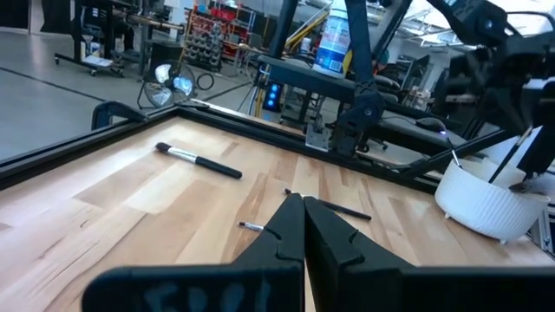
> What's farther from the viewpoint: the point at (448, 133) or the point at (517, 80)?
The point at (448, 133).
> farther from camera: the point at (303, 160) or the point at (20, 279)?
The point at (303, 160).
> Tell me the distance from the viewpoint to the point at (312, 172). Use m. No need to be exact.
Approx. 0.52 metres.
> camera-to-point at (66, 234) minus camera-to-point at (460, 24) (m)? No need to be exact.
Approx. -0.24 metres.
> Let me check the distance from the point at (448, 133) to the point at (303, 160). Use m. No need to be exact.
Approx. 0.70 metres.
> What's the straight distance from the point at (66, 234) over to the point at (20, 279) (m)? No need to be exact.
Approx. 0.05 metres.
